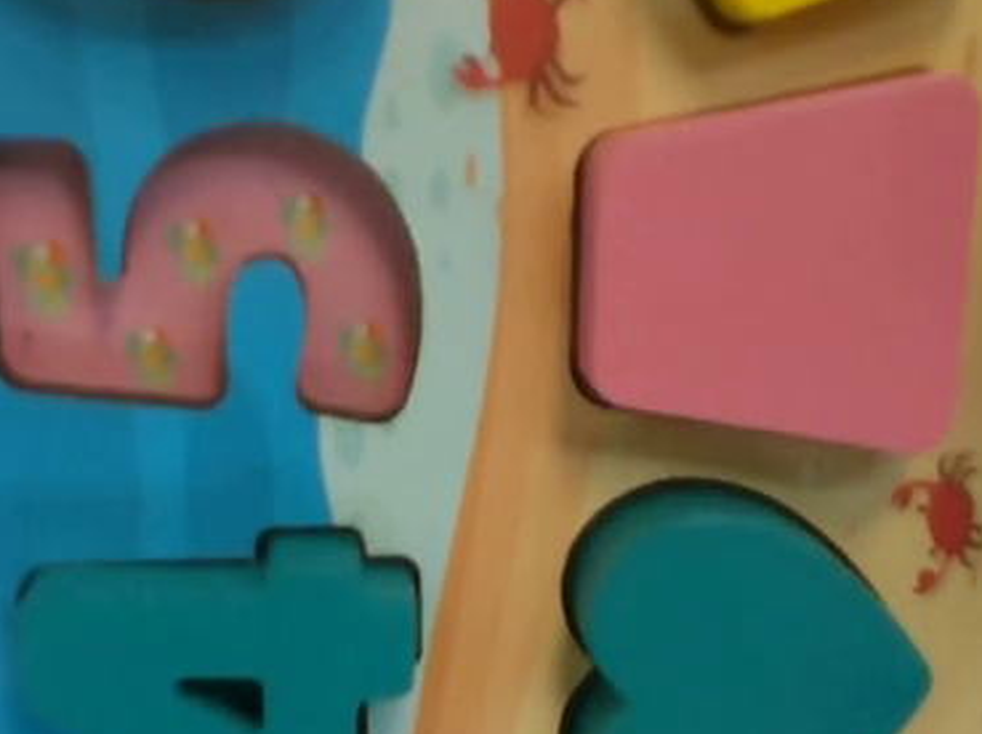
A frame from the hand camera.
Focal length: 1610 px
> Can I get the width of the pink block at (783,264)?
4 cm.
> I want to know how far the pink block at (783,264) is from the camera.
15 cm.
